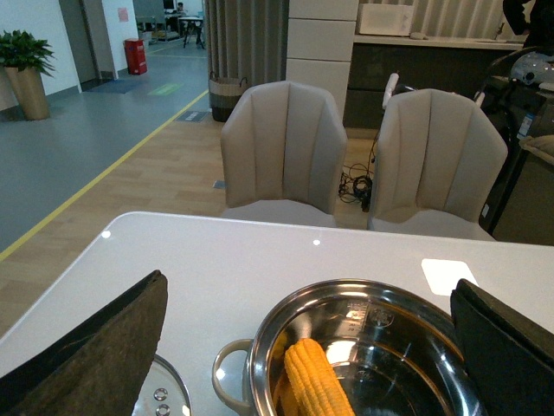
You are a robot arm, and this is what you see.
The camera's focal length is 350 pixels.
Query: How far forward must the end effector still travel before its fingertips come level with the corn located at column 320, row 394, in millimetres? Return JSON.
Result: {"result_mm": 120}
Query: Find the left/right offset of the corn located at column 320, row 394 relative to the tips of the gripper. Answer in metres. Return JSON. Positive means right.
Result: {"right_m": 0.03}
